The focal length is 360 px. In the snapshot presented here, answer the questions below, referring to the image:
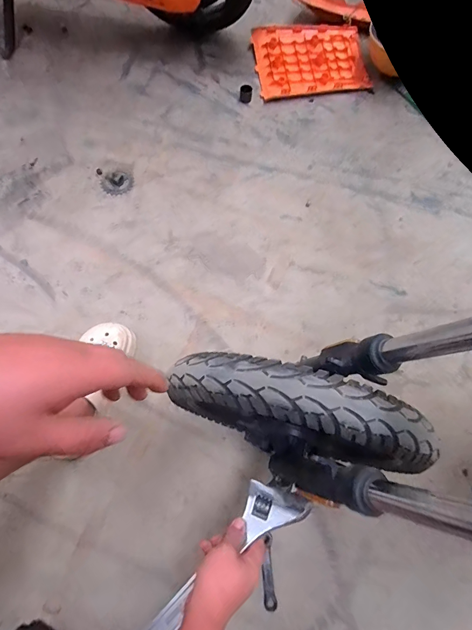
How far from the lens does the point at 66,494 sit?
669mm

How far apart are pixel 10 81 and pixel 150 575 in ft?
4.480

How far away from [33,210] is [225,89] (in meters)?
0.645

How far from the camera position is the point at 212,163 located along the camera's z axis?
3.150 ft

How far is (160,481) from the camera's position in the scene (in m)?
0.691

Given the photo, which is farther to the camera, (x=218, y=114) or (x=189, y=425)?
(x=218, y=114)

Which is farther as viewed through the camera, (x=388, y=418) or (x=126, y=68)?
(x=126, y=68)

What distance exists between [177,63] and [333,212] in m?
0.693

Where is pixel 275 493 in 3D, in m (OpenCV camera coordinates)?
(0.059, 0.272, 0.543)

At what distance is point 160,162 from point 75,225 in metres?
0.279

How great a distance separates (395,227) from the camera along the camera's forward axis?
0.895 meters

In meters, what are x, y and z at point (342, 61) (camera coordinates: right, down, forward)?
(0.318, -0.757, 1.065)

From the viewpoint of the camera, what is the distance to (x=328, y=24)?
1.111m

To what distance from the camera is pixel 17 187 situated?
917 mm

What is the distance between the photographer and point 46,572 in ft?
2.068

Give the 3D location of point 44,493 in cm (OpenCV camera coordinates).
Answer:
(-35.7, 33.4, 66.6)

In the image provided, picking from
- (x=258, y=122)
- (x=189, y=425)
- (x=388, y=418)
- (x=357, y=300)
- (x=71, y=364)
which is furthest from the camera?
(x=258, y=122)

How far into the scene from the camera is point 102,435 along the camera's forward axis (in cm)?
24.0

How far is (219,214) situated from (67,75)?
0.710 metres

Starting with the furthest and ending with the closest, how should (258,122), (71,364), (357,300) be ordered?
(258,122) → (357,300) → (71,364)

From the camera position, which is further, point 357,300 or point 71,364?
point 357,300

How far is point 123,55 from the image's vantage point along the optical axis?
1.103 metres

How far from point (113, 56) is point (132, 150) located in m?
0.392
